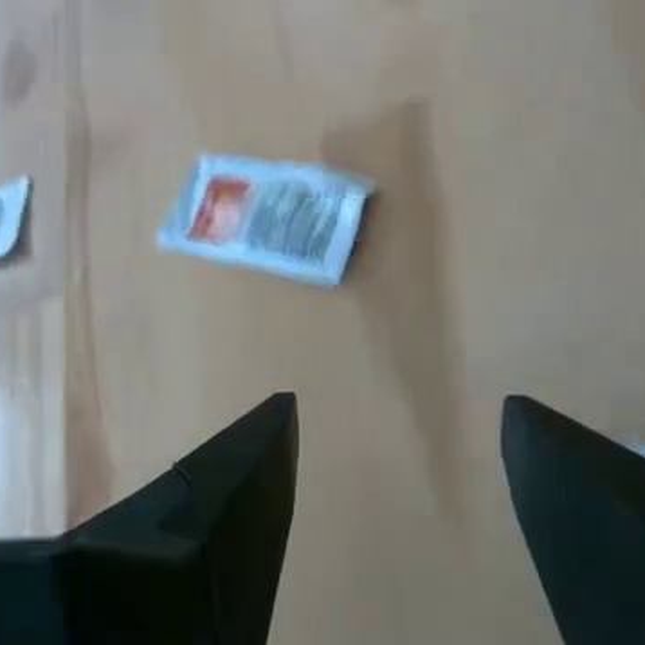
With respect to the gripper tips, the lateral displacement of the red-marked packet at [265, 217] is 0.036 meters to the left.
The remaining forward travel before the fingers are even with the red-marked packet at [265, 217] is 0.069 meters.
